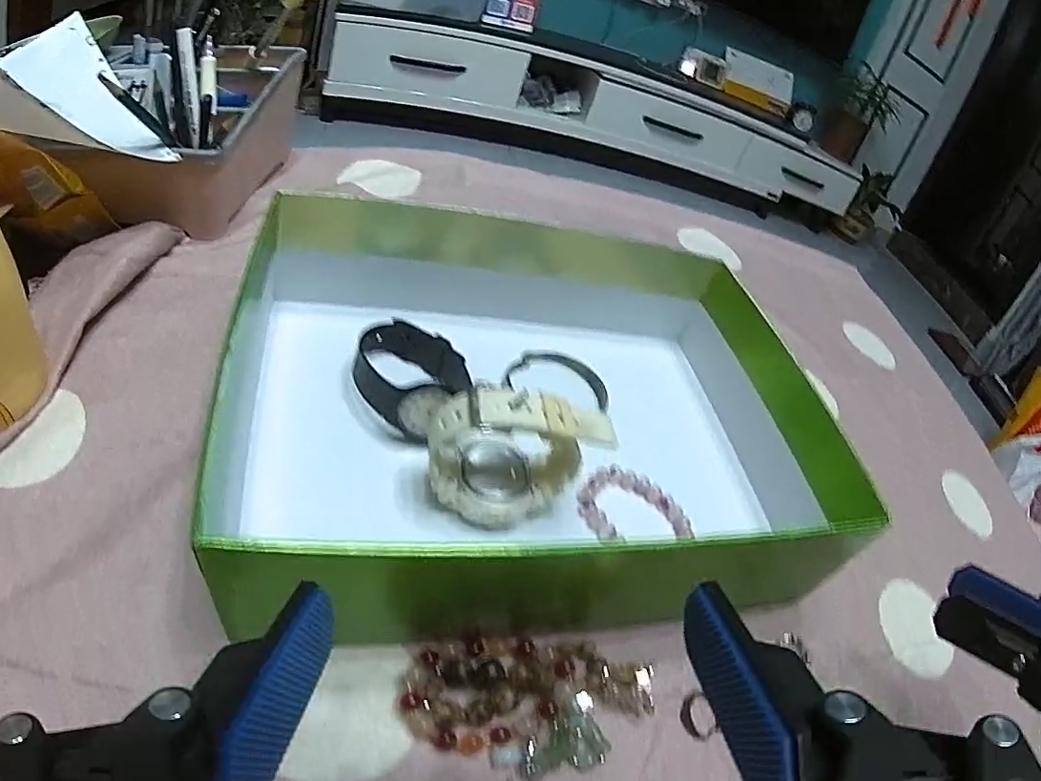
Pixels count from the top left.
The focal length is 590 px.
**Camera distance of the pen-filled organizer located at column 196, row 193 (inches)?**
~12.7 in.

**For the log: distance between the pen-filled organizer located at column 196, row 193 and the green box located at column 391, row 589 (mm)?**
~303 mm.

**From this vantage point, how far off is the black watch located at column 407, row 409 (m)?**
~0.260 m.

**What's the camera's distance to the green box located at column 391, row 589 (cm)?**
~17.2 cm.

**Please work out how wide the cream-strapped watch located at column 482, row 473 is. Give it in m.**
~0.065 m.

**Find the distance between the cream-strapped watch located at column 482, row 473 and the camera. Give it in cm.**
~25.3 cm.

